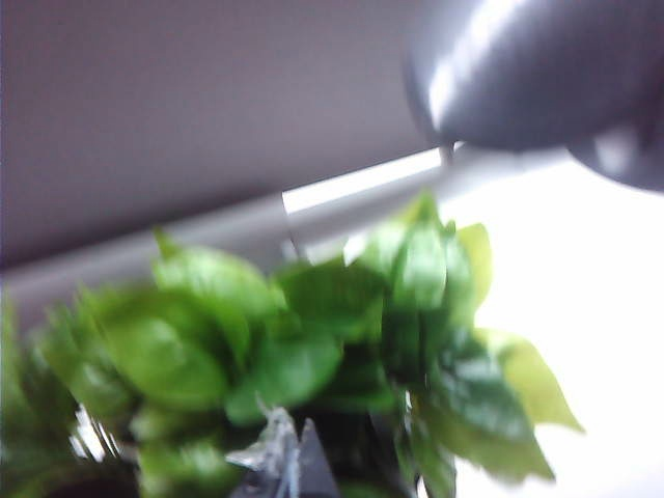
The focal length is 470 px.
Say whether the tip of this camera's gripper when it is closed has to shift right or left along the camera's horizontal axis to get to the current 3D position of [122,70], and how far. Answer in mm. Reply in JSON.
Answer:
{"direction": "left", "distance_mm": 202}

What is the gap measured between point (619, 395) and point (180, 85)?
54.8 cm

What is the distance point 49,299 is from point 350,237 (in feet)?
1.203

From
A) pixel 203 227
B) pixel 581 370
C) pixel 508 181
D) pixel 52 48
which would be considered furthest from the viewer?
pixel 508 181

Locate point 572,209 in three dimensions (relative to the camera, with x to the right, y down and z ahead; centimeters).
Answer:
(33.8, -6.0, 69.1)

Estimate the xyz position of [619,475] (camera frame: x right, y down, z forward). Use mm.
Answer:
(245, 198, 414)

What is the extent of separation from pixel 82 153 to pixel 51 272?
140mm

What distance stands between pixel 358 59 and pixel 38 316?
0.480 meters

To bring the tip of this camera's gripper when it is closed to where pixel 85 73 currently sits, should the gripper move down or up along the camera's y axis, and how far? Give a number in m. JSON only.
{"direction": "up", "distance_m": 0.205}

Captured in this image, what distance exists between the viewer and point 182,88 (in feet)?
1.634

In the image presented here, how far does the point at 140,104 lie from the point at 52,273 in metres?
0.213

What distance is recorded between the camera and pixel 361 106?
622mm

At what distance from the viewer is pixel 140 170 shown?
1.752 feet

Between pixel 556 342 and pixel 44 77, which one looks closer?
pixel 44 77

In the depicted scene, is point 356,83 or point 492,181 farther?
point 492,181

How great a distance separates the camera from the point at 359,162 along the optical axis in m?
0.688

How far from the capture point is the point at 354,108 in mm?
618

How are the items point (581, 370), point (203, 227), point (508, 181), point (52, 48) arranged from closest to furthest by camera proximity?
point (52, 48)
point (581, 370)
point (203, 227)
point (508, 181)

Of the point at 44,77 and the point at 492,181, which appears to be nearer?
the point at 44,77

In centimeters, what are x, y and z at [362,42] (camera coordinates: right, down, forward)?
(2.6, -24.7, 56.1)

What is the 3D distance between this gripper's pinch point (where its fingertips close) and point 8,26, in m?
0.466

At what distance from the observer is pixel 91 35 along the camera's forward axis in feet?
1.415

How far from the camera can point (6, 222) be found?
500 mm

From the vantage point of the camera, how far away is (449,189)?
726mm

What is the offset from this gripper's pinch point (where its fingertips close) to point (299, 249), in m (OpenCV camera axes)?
(-0.046, -0.039, 0.530)

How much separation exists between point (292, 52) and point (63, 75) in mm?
230

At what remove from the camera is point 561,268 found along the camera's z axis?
1.979ft
